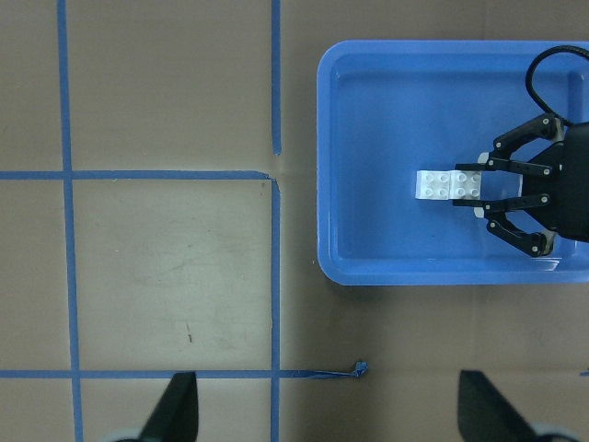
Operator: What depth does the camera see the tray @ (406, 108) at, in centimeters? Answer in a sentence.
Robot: The camera sees the tray @ (406, 108) at a depth of 49.1 centimeters.
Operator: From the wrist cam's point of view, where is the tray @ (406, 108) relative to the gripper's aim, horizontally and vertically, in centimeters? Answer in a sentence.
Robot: The end effector points straight at the tray @ (406, 108) after shifting 11.1 centimeters to the right and 15.1 centimeters up.
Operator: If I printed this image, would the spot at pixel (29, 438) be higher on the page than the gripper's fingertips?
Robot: No.
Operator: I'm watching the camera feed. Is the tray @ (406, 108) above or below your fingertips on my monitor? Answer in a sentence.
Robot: In the photo, the tray @ (406, 108) is above the fingertips.
